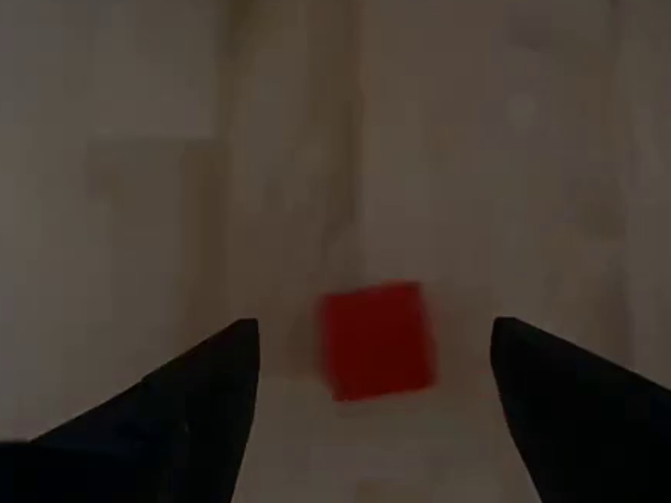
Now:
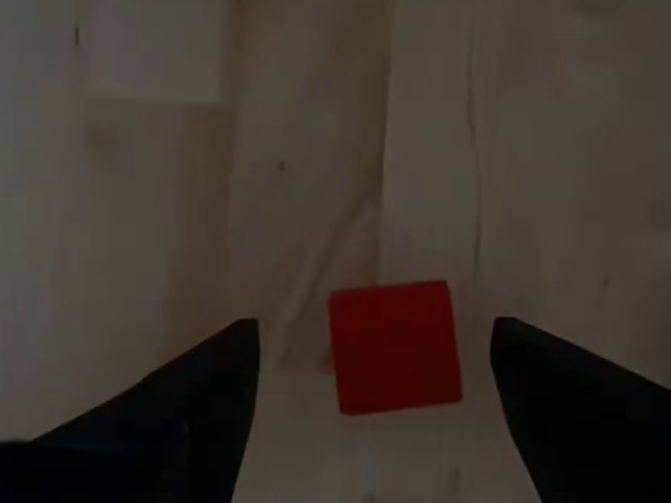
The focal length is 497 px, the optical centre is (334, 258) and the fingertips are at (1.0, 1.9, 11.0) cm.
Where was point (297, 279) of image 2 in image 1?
[290, 286]
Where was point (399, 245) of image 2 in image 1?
[377, 254]
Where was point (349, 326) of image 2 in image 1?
[339, 325]
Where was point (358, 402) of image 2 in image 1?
[348, 390]
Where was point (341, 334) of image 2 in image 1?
[332, 332]
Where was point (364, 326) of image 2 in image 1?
[352, 319]
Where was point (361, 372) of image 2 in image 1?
[350, 364]
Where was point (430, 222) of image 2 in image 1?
[402, 233]
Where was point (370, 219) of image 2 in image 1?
[351, 233]
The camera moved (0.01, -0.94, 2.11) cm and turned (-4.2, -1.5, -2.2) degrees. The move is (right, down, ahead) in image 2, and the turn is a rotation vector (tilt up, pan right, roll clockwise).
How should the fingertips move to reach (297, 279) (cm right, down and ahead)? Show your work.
Match in image 1: (290, 286)
Lens distortion: small
Without the rotation = (290, 286) rotated by (4.2, 1.5, 2.2) degrees = (303, 248)
Shift in y = 248 - 279 = -31 px
Pixels from centre = 248 - 258 = -10 px
Depth = (focal length * move down - pixels from centre * move ahead) / shift = (497 * (-0.94) - (-10) * 2.11) / (-31) = (-467.18 - (-21.1)) / (-31) = -446.08 / (-31) = 14.4 cm
Right of the camera = (x - centre x) * depth / focal length = (297 - 334) * 14.4 / 497 = -1.1 cm
Down from the camera = (y - centre y) * depth / focal length = (279 - 258) * 14.4 / 497 = 0.6 cm
From the fingertips = (right, down, depth) - fingertips = (-1.1, 0.6, 14.4) - (1.0, 1.9, 11.0) = (-2.1, -1.3, 3.4) cm
Would the fingertips close on that exact spot? no
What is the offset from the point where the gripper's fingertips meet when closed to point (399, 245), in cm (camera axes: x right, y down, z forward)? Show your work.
Match in image 1: (377, 254)
Lens distortion: small
Without the rotation = (377, 254) rotated by (4.2, 1.5, 2.2) degrees = (391, 219)
Shift in y = 219 - 245 = -26 px
Pixels from centre = 219 - 258 = -39 px
Depth = (focal length * move down - pixels from centre * move ahead) / shift = (497 * (-0.94) - (-39) * 2.11) / (-26) = (-467.18 - (-82.29)) / (-26) = -384.89 / (-26) = 14.8 cm
Right of the camera = (x - centre x) * depth / focal length = (399 - 334) * 14.8 / 497 = 1.9 cm
Down from the camera = (y - centre y) * depth / focal length = (245 - 258) * 14.8 / 497 = -0.4 cm
From the fingertips = (right, down, depth) - fingertips = (1.9, -0.4, 14.8) - (1.0, 1.9, 11.0) = (0.9, -2.3, 3.8) cm
Would the fingertips close on that exact spot? no
